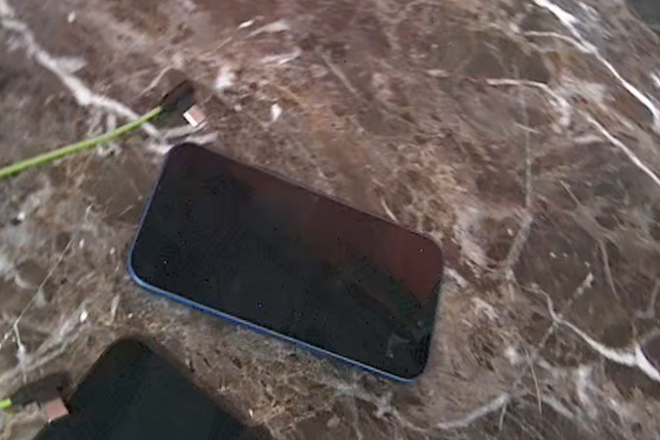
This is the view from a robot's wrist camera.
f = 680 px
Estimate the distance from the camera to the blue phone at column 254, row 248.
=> 31.5 centimetres
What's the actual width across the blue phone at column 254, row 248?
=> 6.8 centimetres
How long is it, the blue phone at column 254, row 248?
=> 14.6 centimetres
